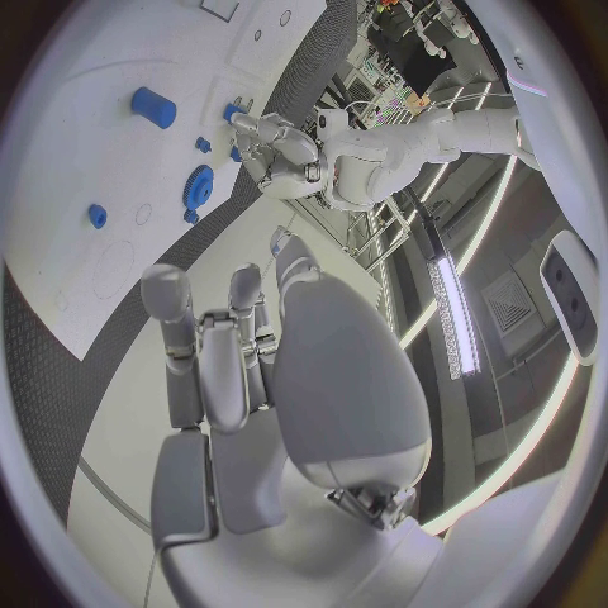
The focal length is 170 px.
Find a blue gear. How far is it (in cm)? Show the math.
Location: (199, 186)
Edges: (188, 207), (209, 167)
Size in pixels = √((209 − 188)² + (207 − 167)²) = 45 px
True size ≈ 6.0 cm
Depth = focal length × true size ÷ size in pixels = 170 × 6.0 ÷ 45 = 22.7 cm
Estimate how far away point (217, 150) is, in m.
0.216
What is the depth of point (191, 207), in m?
0.227
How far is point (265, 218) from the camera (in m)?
1.146
